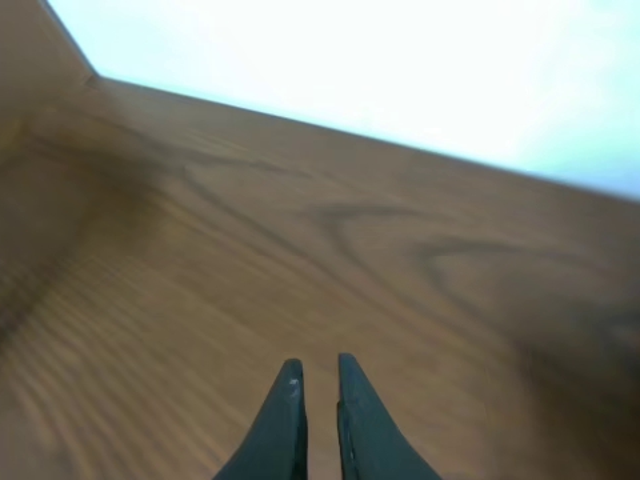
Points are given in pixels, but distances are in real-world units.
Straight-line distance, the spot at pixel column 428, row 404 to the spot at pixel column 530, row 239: 137 mm.
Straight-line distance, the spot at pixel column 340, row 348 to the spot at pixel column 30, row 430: 233 mm.
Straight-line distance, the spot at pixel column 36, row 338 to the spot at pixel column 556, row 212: 422 mm.
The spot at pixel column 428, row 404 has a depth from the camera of 253 mm.
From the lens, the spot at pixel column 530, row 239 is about 303 mm away.
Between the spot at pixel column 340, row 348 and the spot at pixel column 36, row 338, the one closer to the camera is the spot at pixel column 340, row 348.
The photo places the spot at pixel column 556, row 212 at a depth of 311 mm.
